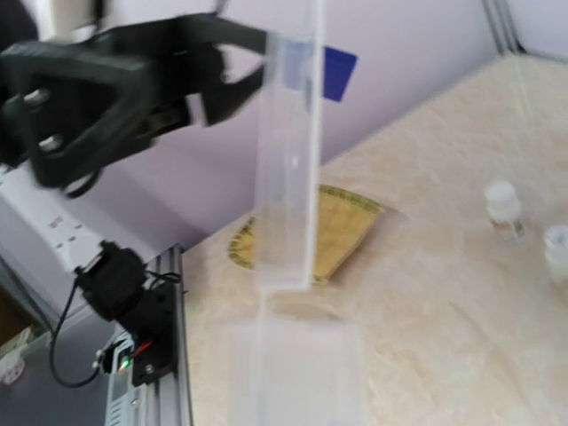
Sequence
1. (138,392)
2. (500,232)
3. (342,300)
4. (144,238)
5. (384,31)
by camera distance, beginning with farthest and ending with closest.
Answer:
(144,238) → (384,31) → (138,392) → (342,300) → (500,232)

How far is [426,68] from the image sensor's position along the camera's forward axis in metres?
0.796

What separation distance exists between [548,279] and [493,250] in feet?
0.231

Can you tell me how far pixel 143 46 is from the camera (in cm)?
22.9

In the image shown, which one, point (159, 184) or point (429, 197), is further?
point (159, 184)

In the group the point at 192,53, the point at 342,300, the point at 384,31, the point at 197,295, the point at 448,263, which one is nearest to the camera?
the point at 192,53

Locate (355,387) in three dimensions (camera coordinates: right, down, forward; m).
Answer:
(0.070, 0.160, 0.398)

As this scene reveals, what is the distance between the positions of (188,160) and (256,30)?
1.802ft

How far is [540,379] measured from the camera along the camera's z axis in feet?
1.016

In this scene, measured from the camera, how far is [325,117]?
79.1 cm

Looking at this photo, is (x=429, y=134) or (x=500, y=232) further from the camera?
(x=429, y=134)

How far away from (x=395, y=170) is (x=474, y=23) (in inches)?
15.04

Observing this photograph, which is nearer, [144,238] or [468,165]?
[468,165]

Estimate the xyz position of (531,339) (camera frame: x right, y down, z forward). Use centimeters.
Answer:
(21.0, 10.5, 34.1)

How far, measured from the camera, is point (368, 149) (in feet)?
2.420

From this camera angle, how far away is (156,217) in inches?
31.14

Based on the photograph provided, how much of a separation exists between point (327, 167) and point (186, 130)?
24.4 cm

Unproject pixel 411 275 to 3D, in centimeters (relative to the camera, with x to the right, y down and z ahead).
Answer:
(14.1, 6.7, 47.3)

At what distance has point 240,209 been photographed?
82.0cm

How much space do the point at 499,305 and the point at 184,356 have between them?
381 millimetres

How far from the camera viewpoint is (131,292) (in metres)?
0.573

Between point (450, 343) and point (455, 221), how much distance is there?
0.167 m

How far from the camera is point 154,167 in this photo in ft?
2.456
